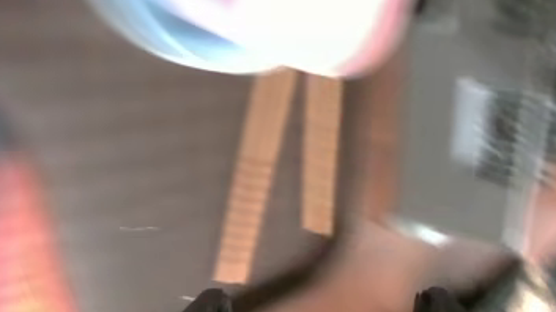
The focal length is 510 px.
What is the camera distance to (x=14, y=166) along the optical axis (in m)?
0.207

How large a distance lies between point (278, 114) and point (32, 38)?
0.130 meters

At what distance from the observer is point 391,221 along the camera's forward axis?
0.395m

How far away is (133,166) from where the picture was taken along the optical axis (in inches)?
9.40

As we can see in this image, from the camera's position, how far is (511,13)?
0.953 feet

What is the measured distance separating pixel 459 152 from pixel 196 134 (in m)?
0.184

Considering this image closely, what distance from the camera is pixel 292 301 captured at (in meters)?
0.340

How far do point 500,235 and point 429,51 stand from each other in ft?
0.435

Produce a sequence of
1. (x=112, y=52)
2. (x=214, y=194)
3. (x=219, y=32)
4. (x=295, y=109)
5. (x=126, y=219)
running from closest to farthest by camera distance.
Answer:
(x=219, y=32), (x=112, y=52), (x=126, y=219), (x=214, y=194), (x=295, y=109)

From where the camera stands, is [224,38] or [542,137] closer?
[224,38]

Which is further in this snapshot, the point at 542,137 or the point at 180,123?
the point at 542,137

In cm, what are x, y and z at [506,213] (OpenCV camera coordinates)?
(15.0, 3.8, 32.4)

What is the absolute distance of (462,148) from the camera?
0.337 metres

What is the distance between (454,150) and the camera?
34.2 centimetres

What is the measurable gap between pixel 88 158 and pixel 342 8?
0.125 metres

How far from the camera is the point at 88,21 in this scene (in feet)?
0.688

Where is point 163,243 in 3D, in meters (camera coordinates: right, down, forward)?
(-0.056, 0.043, 0.261)

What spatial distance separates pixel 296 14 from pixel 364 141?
194mm

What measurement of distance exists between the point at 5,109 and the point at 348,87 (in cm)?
19.2

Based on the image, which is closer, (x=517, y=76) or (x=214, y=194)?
(x=214, y=194)

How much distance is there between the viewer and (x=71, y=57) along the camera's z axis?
20.9cm

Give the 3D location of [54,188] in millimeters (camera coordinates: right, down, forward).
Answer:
(-91, 13, 219)

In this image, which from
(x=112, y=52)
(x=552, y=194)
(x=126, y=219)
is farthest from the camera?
(x=552, y=194)
